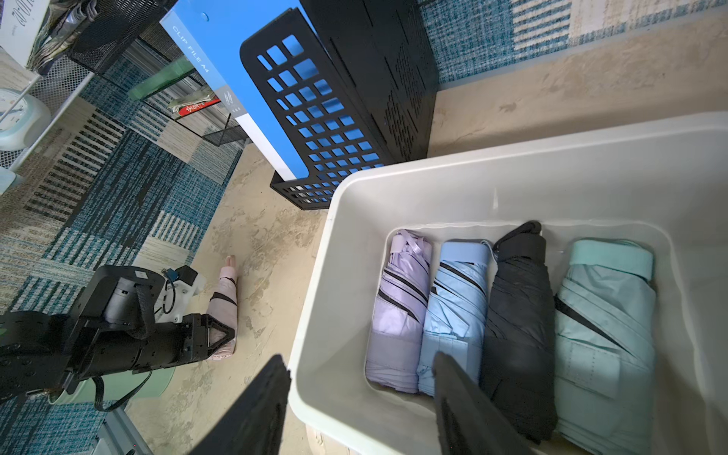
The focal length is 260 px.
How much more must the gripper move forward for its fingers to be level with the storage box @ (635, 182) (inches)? 5.1
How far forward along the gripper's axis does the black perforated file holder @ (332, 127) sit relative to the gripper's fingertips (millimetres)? 247
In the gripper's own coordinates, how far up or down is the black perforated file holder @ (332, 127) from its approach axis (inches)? up: 2.0
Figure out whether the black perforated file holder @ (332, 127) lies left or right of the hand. left
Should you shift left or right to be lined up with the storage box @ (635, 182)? right
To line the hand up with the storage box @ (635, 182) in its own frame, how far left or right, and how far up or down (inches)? right: 8.3, up: 1.1
